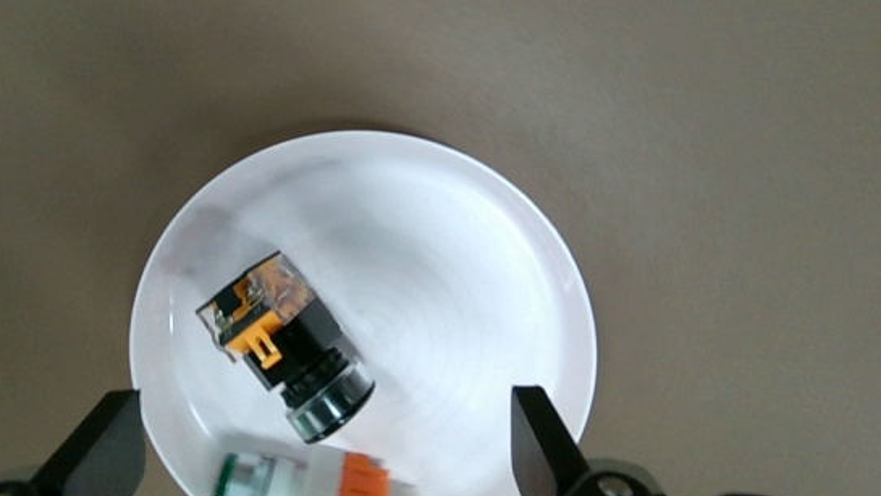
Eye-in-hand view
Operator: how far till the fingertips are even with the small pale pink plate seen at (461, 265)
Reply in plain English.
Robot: 0.091 m or so.
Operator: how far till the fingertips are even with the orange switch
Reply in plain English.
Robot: 0.062 m or so.
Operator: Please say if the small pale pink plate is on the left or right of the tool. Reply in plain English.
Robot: Pretty sure it's right.
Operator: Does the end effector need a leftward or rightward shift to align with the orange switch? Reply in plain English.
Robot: Left, no doubt.
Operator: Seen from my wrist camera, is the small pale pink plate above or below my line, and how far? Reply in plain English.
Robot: It's 0.011 m up.
